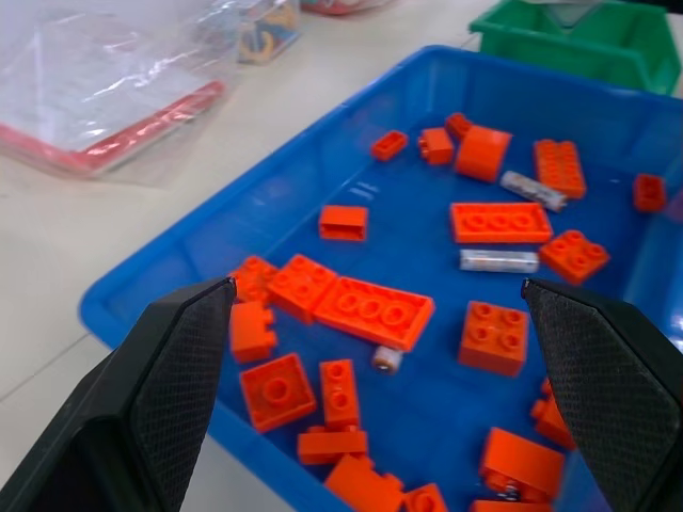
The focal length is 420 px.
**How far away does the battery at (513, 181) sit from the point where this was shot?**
30 centimeters, roughly.

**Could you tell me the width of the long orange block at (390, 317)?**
Around 3 centimeters across.

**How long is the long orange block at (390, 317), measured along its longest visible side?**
Estimated 6 centimeters.

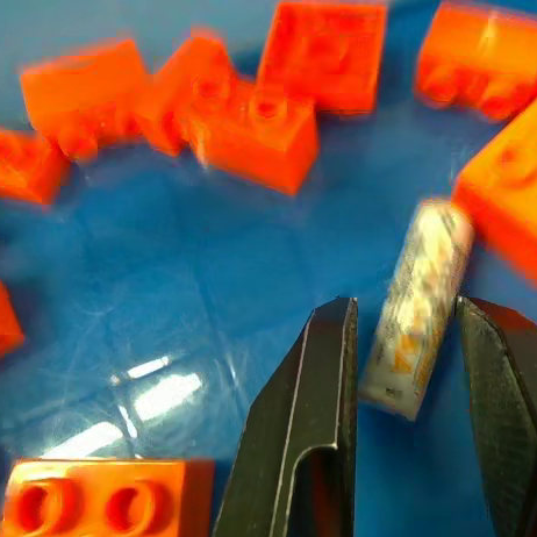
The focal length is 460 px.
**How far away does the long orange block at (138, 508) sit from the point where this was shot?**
8 centimeters, roughly.

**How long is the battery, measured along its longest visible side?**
Estimated 5 centimeters.

